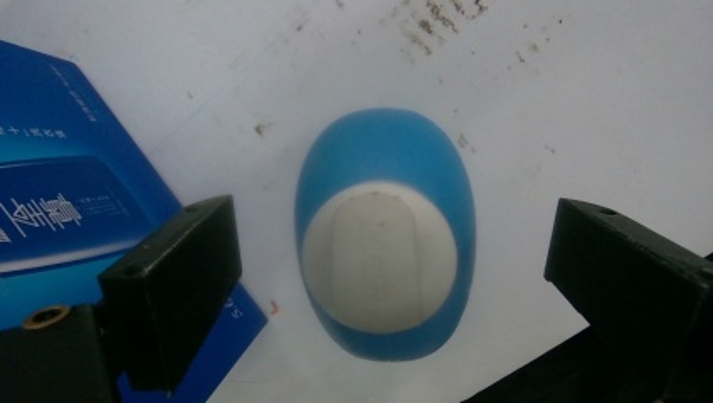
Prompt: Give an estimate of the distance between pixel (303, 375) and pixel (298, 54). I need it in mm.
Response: My estimate is 243 millimeters.

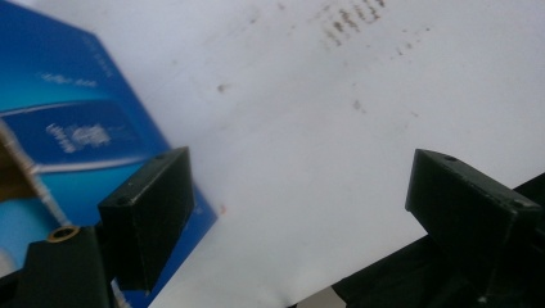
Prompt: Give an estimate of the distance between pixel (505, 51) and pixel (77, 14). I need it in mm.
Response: My estimate is 440 millimeters.

